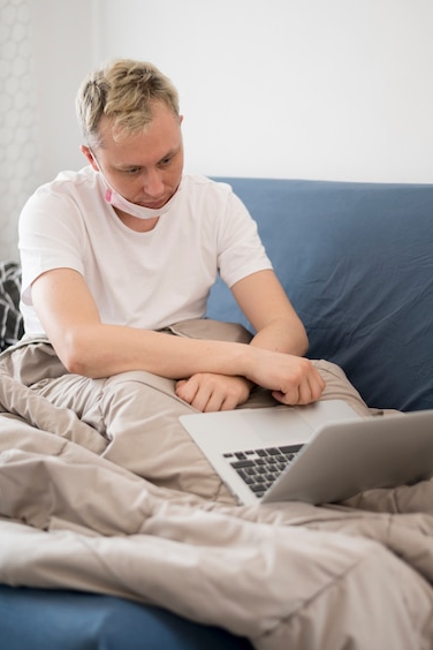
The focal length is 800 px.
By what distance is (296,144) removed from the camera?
7.09 feet

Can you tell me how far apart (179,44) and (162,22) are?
0.11m

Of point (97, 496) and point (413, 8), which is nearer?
point (97, 496)

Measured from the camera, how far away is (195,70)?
97.2 inches

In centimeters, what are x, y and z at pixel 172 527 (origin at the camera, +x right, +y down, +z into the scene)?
(-5, 24, 94)

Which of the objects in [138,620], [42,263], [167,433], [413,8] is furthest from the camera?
[413,8]

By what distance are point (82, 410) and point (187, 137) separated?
1.43 meters

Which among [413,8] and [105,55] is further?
[105,55]

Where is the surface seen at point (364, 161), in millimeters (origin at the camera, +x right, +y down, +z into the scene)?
(366, -402, 1989)

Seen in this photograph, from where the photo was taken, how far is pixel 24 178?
107 inches

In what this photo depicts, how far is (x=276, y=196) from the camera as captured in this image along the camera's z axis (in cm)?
199

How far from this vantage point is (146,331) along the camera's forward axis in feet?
4.51

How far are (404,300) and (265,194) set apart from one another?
21.5 inches

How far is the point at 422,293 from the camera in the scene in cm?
161

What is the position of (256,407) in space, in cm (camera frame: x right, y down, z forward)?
(7, 14, 137)

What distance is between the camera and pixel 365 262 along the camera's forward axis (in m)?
1.72

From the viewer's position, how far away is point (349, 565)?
2.73ft

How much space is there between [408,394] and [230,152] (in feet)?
3.56

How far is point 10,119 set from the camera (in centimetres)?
263

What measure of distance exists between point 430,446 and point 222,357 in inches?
16.2

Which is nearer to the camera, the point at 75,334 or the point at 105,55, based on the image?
the point at 75,334

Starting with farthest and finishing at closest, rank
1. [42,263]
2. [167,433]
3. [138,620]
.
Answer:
[42,263], [167,433], [138,620]

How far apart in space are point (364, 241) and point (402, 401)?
1.21 feet
